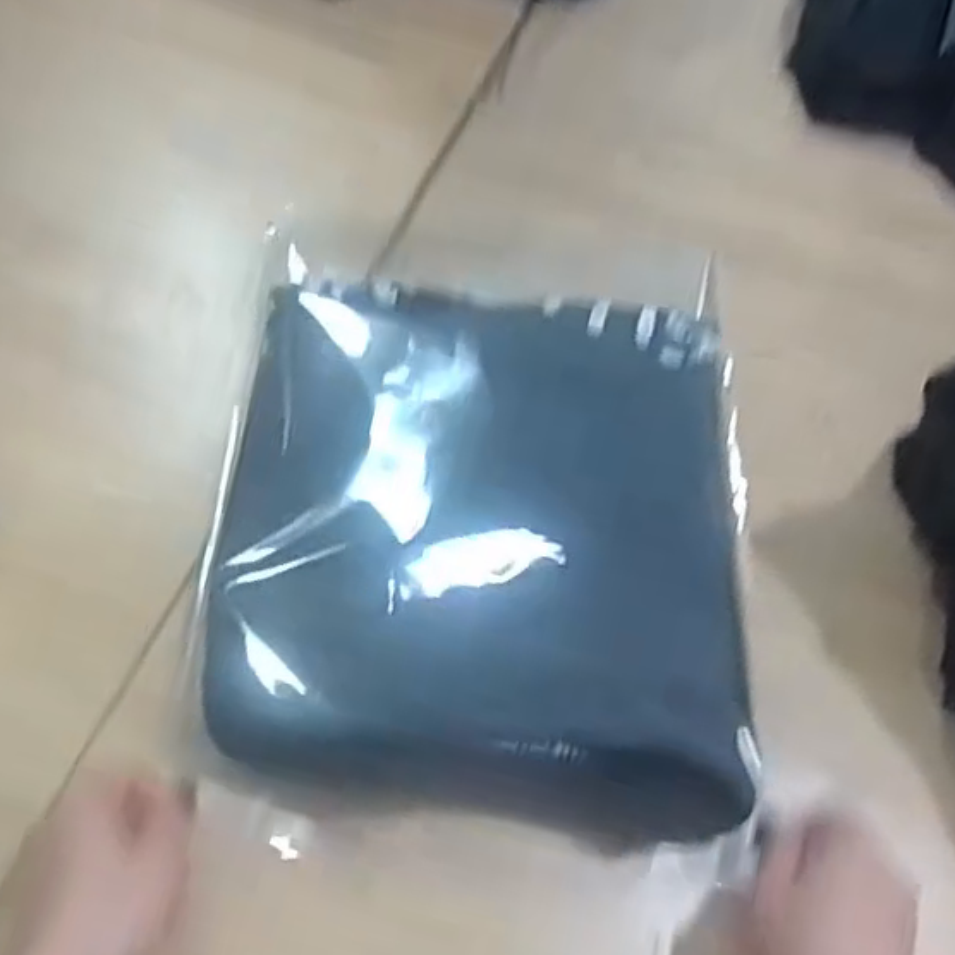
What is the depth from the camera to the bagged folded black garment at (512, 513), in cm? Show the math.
Edges: (475, 293), (475, 810)
Actual span across the view ≈ 28.5 cm
Apparent span = 810 − 293 = 517 px
Focal length ≈ 1080 px
Distance from the camera = focal length × actual span ÷ apparent span = 1080 × 28.5 ÷ 517 = 59.5 cm
